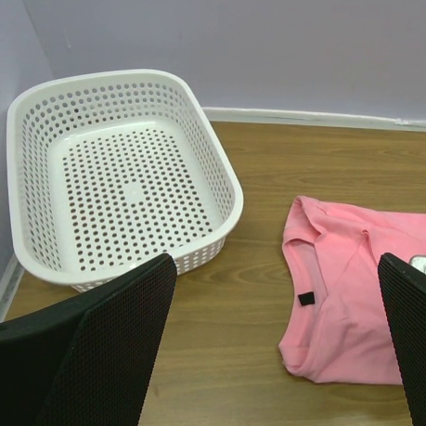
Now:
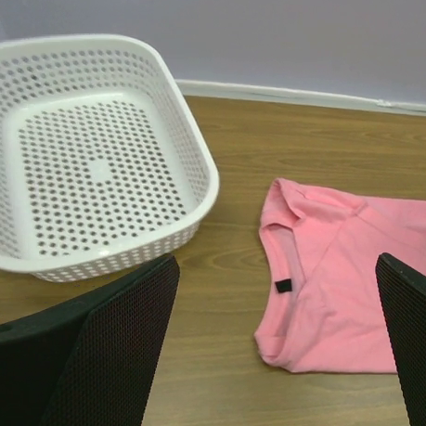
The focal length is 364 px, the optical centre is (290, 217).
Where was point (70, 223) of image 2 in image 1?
[106, 241]
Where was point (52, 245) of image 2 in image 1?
[91, 261]
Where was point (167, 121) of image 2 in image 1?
[194, 145]
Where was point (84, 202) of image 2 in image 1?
[120, 222]
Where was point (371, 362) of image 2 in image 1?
[394, 373]
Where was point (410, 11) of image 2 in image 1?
[423, 34]
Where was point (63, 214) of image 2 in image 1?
[101, 233]
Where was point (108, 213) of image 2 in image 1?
[141, 231]
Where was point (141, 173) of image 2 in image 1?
[171, 194]
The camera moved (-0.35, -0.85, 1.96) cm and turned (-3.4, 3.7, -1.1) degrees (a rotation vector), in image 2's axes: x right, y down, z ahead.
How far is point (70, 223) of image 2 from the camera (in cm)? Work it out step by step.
Same point in image 1: (106, 241)
Lens distortion: small
Without the rotation = (106, 241) rotated by (3.4, -3.7, 1.1) degrees = (76, 216)
Parallax in y = 216 − 223 = -7 px, too small to triangulate
Estimated depth ≈ 43.5 cm
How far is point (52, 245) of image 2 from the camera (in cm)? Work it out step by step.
Same point in image 1: (91, 261)
Lens distortion: small
Without the rotation = (91, 261) rotated by (3.4, -3.7, 1.1) degrees = (60, 236)
Parallax in y = 236 − 245 = -9 px, too small to triangulate
Estimated depth ≈ 41.4 cm
